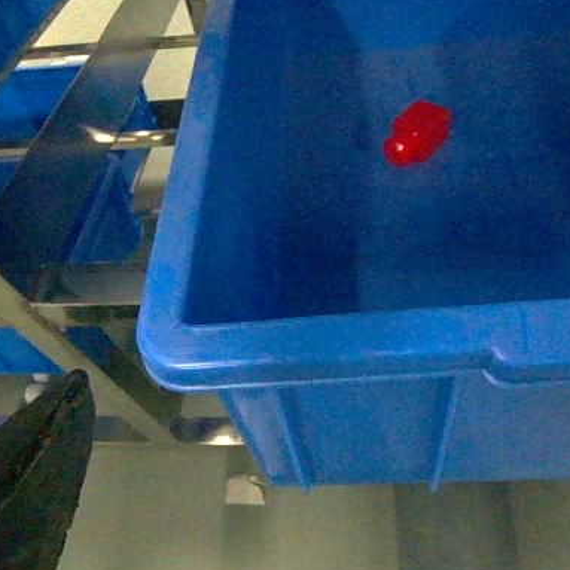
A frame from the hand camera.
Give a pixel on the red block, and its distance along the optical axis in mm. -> x=414, y=131, 493 millimetres
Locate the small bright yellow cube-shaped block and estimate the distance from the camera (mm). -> This photo doesn't show any small bright yellow cube-shaped block.
